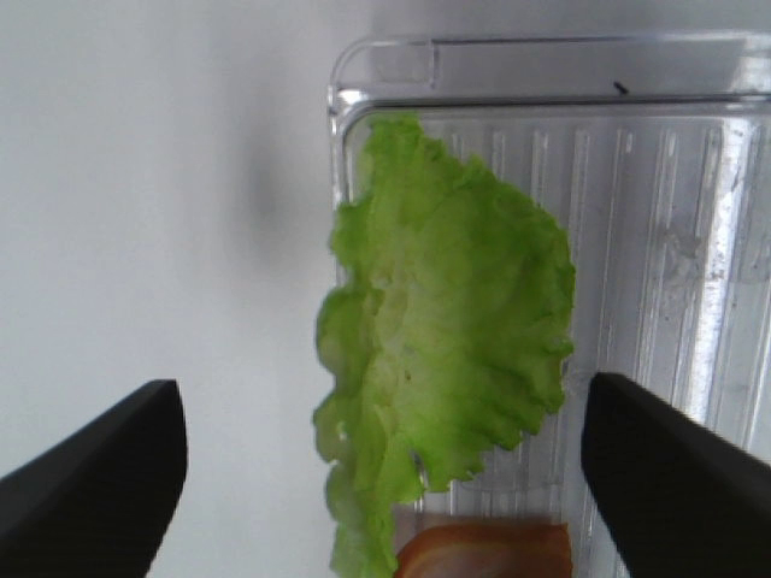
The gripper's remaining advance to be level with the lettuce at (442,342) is 4.9 cm.
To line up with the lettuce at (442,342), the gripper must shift right.
